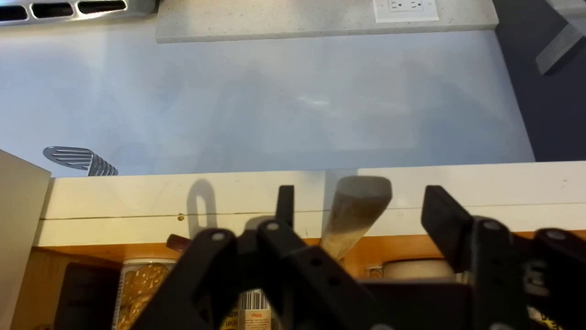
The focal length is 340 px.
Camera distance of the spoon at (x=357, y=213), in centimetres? It's 15.4 cm away.
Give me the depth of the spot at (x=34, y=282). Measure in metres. The camera is 0.239 m from the spot at (x=34, y=282).
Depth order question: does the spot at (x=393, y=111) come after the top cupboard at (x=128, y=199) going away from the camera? yes
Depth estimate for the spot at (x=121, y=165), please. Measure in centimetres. 58.9 cm from the camera.
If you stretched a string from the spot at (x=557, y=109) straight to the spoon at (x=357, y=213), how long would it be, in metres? roughly 0.546 m
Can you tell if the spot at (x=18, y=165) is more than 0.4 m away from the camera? no
